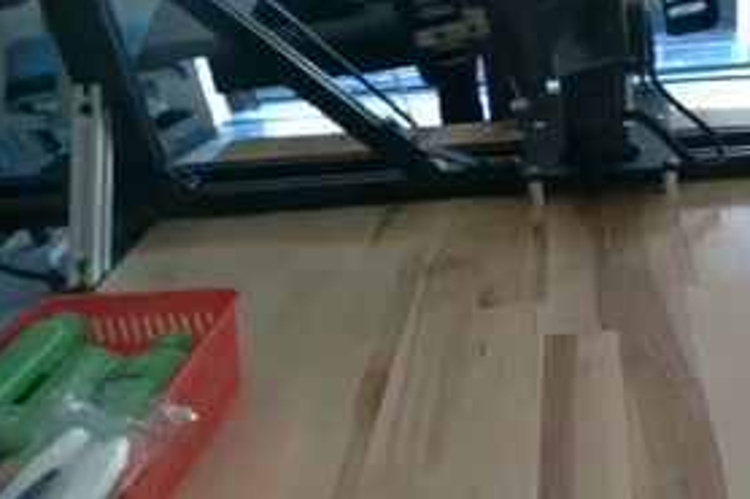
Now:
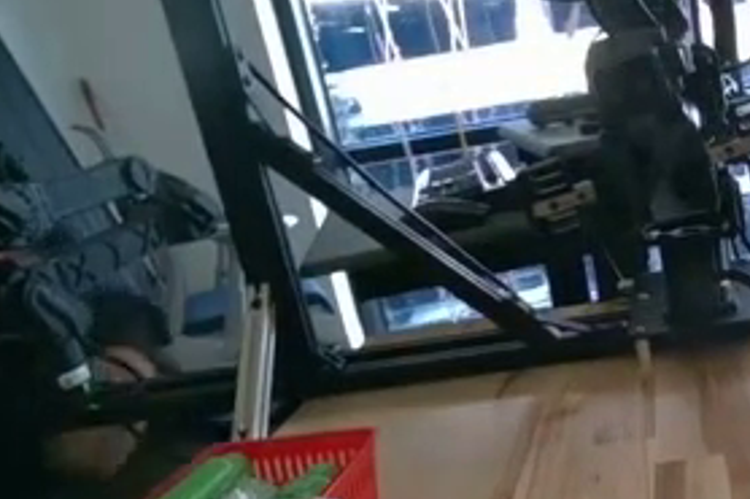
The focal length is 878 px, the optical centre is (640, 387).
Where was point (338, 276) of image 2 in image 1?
[186, 61]
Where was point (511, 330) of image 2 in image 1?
[390, 158]
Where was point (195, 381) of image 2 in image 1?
[17, 191]
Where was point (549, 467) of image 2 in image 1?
[430, 333]
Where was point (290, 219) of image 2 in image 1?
[121, 7]
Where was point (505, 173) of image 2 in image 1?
out of view
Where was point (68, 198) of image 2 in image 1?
out of view
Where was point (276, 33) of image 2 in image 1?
out of view
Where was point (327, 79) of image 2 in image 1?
out of view
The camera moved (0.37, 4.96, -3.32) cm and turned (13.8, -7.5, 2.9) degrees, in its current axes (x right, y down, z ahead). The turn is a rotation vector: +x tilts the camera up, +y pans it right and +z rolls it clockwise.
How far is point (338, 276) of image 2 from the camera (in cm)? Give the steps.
Same point in image 1: (186, 61)
Lens distortion: small
With the camera's turn undone = (186, 61) rotated by (-13.8, 7.5, -2.9) degrees = (334, 315)
Shift in y = 315 - 276 = 39 px
Pixels from centre = 315 - 387 = -72 px
Depth = (focal length * move down - pixels from centre * move ahead) / shift = (878 * 4.96 - (-72) * (-3.32)) / 39 = (4354.88 - 239.04) / 39 = 4115.84 / 39 = 105.5 cm
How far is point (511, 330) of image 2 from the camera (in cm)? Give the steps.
Same point in image 1: (390, 158)
Lens distortion: small
With the camera's turn undone = (390, 158) rotated by (-13.8, 7.5, -2.9) degrees = (511, 387)
Shift in y = 387 - 330 = 57 px
Pixels from centre = 387 - 387 = 0 px
Depth = (focal length * move down - pixels from centre * move ahead) / shift = (878 * 4.96 - 0 * (-3.32)) / 57 = (4354.88 - 0) / 57 = 4354.88 / 57 = 76.4 cm
